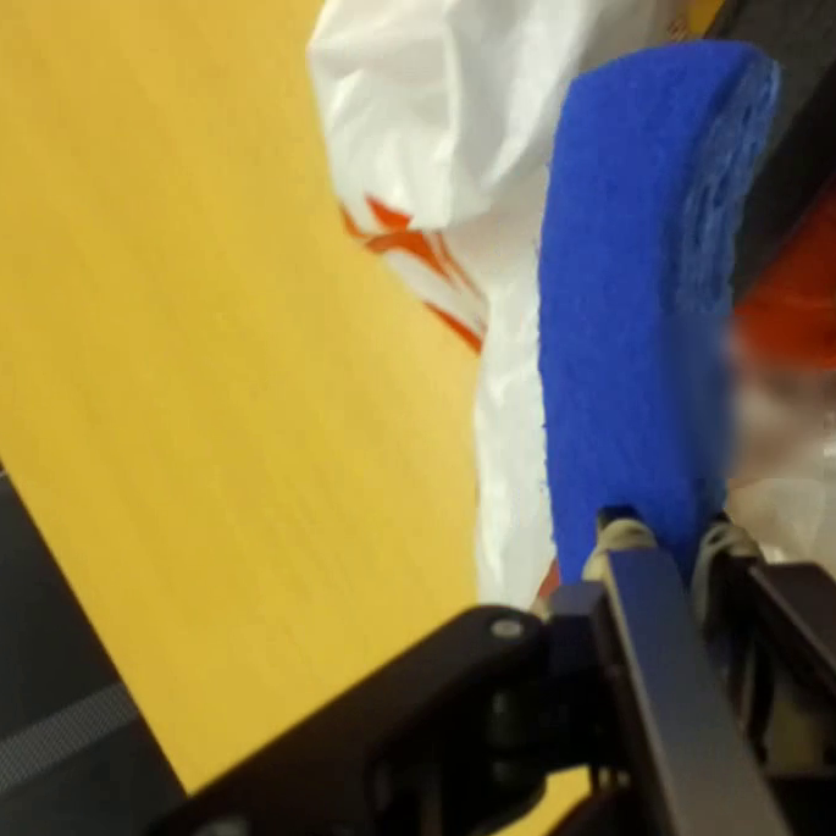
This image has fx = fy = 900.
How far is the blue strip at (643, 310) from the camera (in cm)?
16.4
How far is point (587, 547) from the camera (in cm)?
17.6
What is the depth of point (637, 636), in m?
0.11
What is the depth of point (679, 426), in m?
0.16
